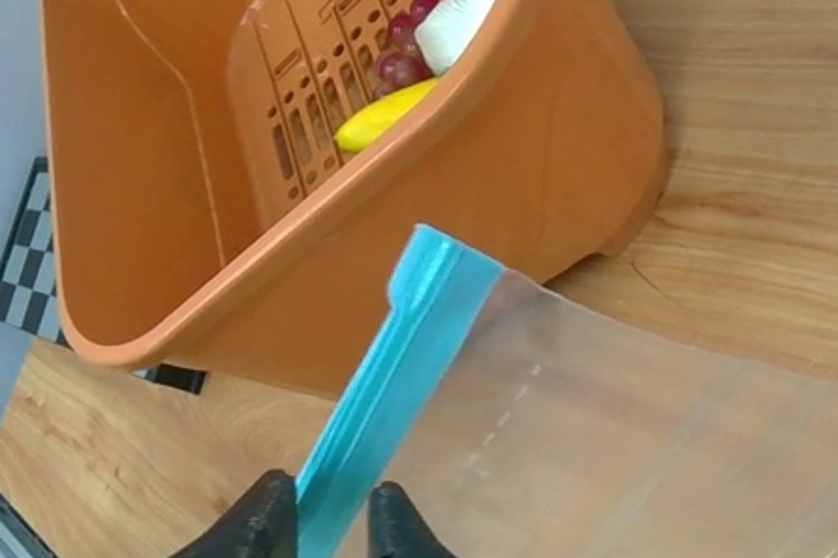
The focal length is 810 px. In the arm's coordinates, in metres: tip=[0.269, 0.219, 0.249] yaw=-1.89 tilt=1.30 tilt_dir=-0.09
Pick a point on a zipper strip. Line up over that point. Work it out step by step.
Zipper strip: at (382, 380)
Spot straight below the gripper: (329, 491)
Error right in the picture ≈ 0.014 m
Error up in the picture ≈ 0.018 m
Picture right, in the arm's axes = (cos(yaw), sin(yaw)) = (cos(-1.89), sin(-1.89)) = (-0.314, -0.949)
Picture up, in the arm's axes = (-sin(yaw), cos(yaw)) = (0.949, -0.314)
Move = error right × picture right + error up × picture up = 0.014 × (-0.314, -0.949) + 0.018 × (0.949, -0.314) = (0.013, -0.019) m
Target = tip + move = (0.269, 0.219) + (0.013, -0.019) = (0.282, 0.200) m
Length of the move = √(0.013² + (-0.019)²) = 0.023 m
Lined up to begin with (within 0.02 m)? 0.023 ≥ 0.02, so no
